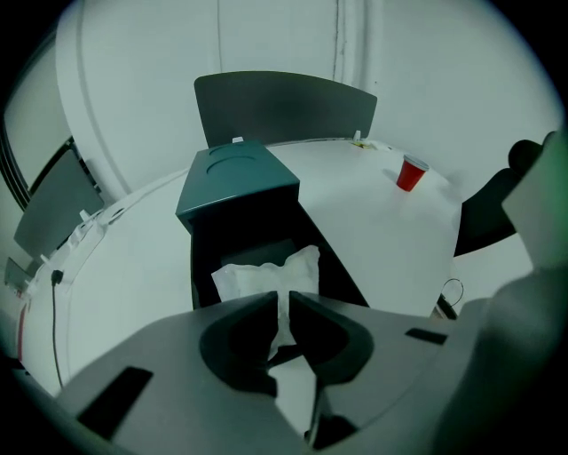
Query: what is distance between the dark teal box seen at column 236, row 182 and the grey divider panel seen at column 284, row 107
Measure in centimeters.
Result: 40.1
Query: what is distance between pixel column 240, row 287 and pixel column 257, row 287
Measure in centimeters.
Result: 1.7
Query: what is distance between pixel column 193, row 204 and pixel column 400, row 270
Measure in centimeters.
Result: 28.0
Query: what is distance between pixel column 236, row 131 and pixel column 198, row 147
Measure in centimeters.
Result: 17.2
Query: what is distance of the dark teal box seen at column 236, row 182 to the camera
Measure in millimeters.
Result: 158
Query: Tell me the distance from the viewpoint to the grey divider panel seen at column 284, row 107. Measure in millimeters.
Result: 356
